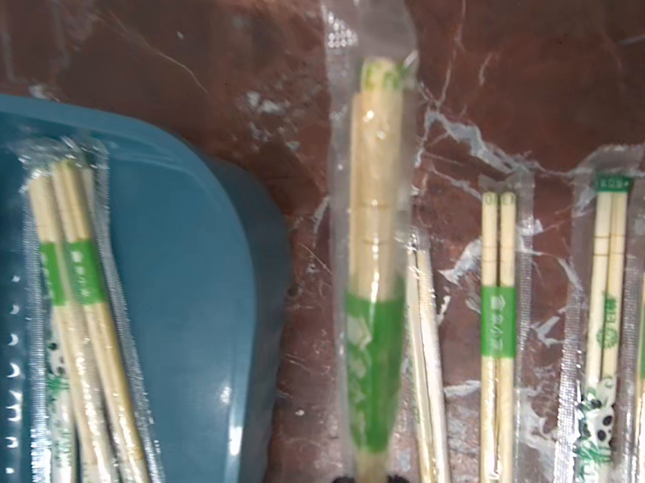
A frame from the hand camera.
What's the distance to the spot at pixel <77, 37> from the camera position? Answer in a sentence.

The spot at pixel <77, 37> has a depth from the camera of 22.6 cm.

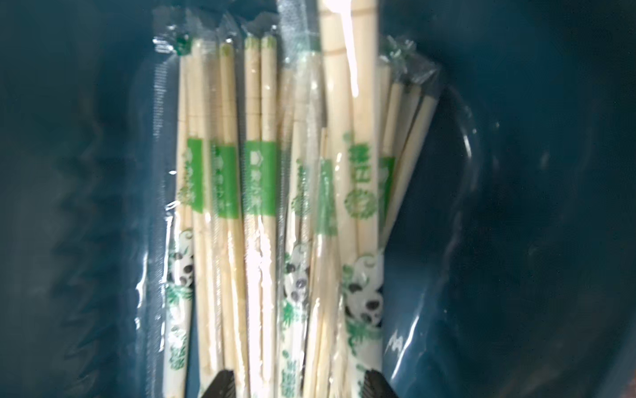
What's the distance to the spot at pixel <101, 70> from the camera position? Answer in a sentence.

The spot at pixel <101, 70> has a depth from the camera of 11.0 cm.

